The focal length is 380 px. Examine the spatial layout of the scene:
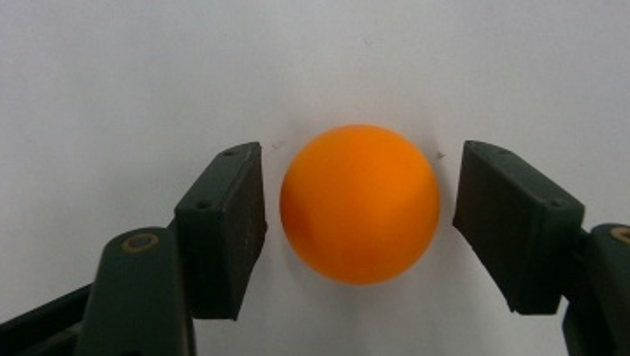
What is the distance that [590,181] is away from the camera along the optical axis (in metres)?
0.118

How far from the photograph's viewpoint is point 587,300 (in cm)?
6.3

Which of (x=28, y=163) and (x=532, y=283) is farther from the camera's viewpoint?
(x=28, y=163)

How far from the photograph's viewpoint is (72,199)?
11.9 centimetres

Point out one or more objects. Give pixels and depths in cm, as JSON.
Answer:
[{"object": "ball", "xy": [360, 204], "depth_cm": 8.1}]

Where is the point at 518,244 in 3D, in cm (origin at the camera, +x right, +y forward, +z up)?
(4.0, 7.3, -1.3)

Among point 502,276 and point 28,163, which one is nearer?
point 502,276

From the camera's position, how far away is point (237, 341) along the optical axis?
0.389ft

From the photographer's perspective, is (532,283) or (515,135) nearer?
(532,283)

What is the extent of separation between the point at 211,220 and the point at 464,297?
0.088 metres

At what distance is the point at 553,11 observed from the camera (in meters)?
0.118

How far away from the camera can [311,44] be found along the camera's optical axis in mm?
119

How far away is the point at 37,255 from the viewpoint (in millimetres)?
119

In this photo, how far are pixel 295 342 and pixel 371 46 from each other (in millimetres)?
95

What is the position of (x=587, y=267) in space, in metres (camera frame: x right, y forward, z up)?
(0.047, 0.064, -0.016)

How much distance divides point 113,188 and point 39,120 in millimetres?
30

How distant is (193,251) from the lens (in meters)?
0.070
